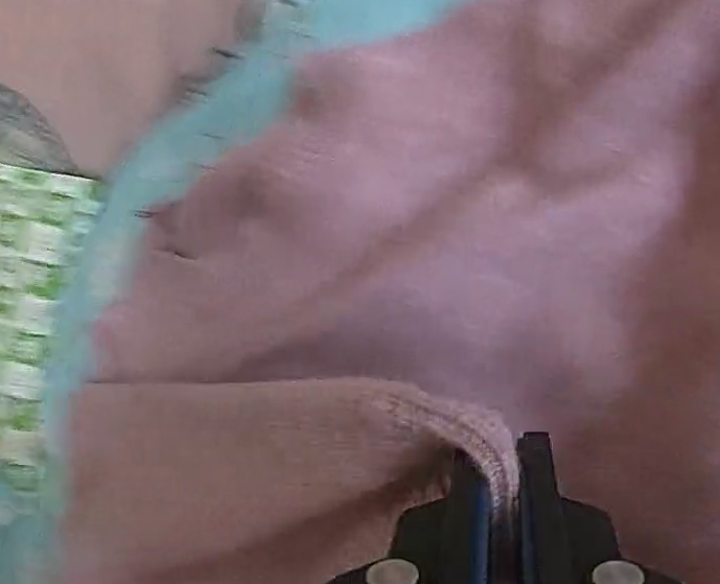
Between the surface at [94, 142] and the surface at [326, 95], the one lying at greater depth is the surface at [94, 142].
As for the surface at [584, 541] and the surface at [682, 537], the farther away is the surface at [682, 537].
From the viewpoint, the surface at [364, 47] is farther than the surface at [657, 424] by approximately 4.6 inches.
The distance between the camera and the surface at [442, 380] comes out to 7.1 inches.
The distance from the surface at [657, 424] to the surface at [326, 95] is 7.2 inches.
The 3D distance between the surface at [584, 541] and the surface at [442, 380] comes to 3.9 inches.
